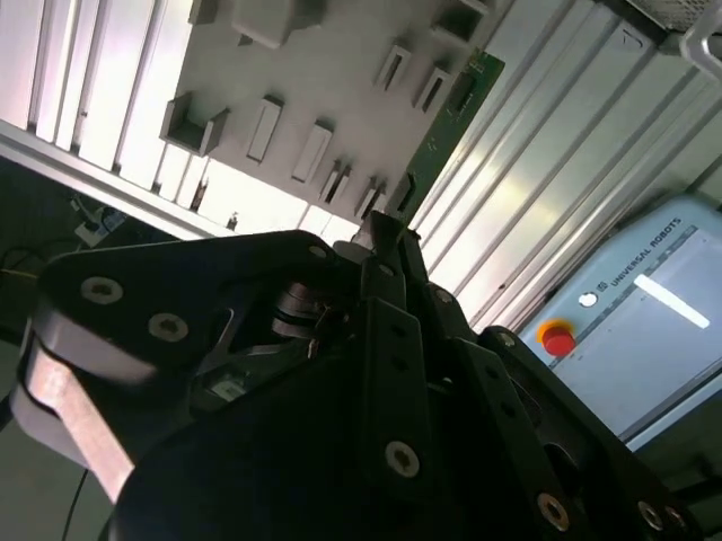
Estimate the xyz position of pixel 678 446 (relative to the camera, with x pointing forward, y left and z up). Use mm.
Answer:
(1826, -1320, -744)

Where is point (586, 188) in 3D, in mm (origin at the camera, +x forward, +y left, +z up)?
(410, -209, 72)

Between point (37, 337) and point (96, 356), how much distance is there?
0.042 ft

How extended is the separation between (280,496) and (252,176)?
38.1 centimetres

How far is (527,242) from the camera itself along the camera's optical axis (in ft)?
1.45

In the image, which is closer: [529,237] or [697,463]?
[529,237]

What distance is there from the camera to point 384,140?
39.0cm

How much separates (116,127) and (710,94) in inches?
20.10

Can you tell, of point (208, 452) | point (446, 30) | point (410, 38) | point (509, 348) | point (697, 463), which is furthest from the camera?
point (697, 463)

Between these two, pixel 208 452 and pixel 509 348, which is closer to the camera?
pixel 208 452

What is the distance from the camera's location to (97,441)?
2.69 inches

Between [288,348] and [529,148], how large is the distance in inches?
13.87

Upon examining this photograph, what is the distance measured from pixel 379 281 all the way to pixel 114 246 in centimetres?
148.7

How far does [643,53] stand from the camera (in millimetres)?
350

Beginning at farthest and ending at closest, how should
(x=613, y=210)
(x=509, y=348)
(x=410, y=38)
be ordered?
(x=613, y=210), (x=410, y=38), (x=509, y=348)

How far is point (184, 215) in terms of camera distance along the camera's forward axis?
1.459 ft

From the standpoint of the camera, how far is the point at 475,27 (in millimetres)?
311

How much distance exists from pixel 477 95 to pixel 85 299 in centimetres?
13.3

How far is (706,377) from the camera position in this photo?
488mm

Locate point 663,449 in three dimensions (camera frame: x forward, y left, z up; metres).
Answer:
(1.836, -1.266, -0.758)

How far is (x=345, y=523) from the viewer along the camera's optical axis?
6.1cm

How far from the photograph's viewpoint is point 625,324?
44.9 cm

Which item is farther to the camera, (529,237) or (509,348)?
(529,237)
